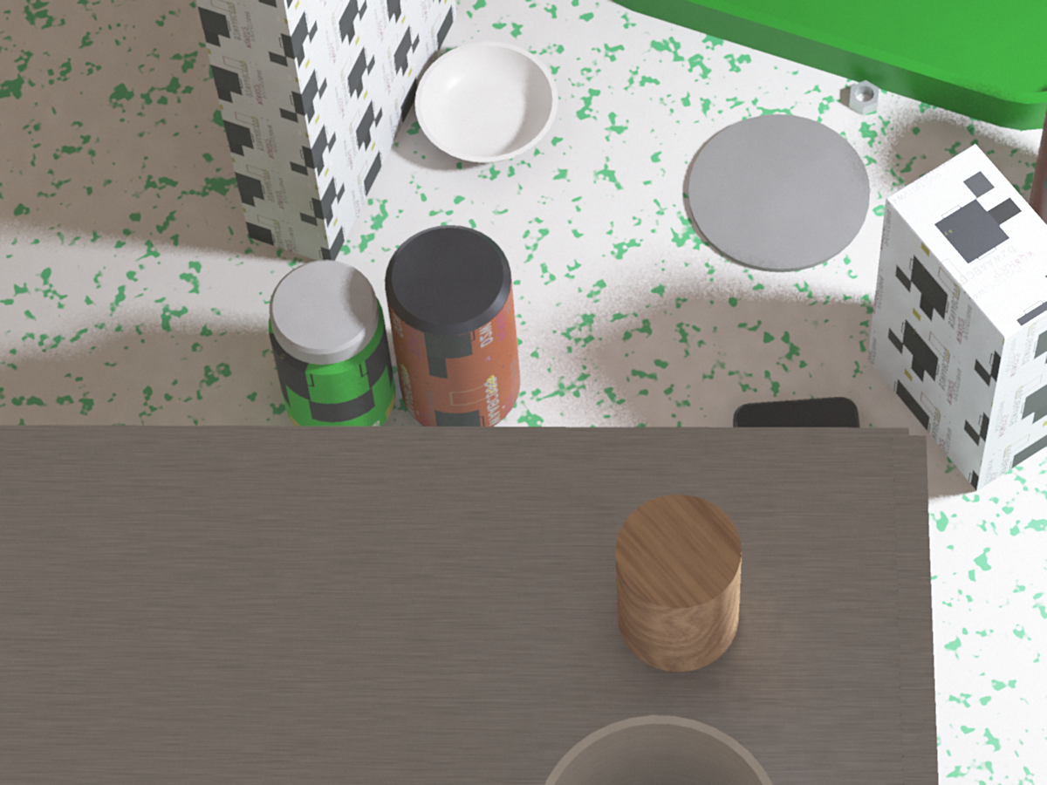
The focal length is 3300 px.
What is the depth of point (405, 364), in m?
1.75
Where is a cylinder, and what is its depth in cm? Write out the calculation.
Position in the image: (678, 582)
Edge pixels: (617, 583), (739, 583)
Span in the image = 739 - 617 = 122 px
True span: about 4.3 cm
Depth = focal length * true span / span in the image = 3300 * 4.3 / 122 = 116.3 cm
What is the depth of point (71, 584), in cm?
123.0
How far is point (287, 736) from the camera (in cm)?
119.9
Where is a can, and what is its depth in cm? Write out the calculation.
Position in the image: (454, 327)
Edge pixels: (392, 332), (514, 321)
Span in the image = sqrt((514 - 392)^2 + (332 - 321)^2) = 122 px
True span: about 6.4 cm
Depth = focal length * true span / span in the image = 3300 * 6.4 / 122 = 173.1 cm
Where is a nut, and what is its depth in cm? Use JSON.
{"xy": [864, 90], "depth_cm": 188.9}
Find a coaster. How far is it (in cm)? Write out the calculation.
Position in the image: (779, 193)
Edge pixels: (688, 193), (869, 193)
Span in the image = 869 - 688 = 181 px
True span: about 10.1 cm
Depth = focal length * true span / span in the image = 3300 * 10.1 / 181 = 184.1 cm
